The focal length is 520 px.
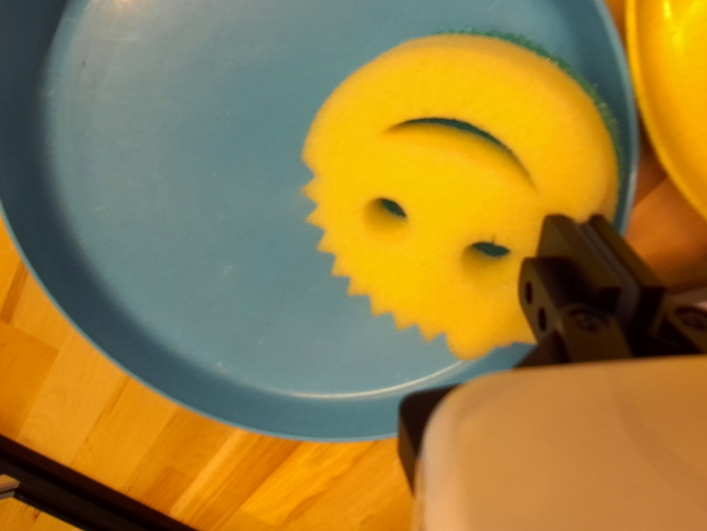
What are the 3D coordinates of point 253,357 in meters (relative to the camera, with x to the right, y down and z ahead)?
(-0.052, 0.048, 0.273)

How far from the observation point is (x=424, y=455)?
0.07 m

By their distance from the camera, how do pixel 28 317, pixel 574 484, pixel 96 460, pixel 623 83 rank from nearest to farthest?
pixel 574 484, pixel 623 83, pixel 28 317, pixel 96 460

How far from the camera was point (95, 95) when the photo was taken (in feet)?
0.70

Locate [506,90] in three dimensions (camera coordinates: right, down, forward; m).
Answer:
(0.041, -0.046, 0.137)

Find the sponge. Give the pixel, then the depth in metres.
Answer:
(445, 187), 0.156 metres

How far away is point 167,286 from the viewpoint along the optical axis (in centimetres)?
25.6

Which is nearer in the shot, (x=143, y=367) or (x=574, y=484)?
(x=574, y=484)

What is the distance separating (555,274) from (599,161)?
0.111 ft

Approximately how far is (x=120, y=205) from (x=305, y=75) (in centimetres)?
10.5

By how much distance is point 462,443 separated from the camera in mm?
70

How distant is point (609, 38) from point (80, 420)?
0.33 meters

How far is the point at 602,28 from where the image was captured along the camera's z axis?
16.2cm

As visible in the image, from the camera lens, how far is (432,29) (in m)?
0.19

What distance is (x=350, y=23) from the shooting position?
0.617ft

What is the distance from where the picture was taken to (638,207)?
21.4 cm

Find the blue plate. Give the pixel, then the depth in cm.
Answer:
[141,196], 23.3 cm

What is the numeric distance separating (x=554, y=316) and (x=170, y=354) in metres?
0.21

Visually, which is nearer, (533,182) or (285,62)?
(533,182)
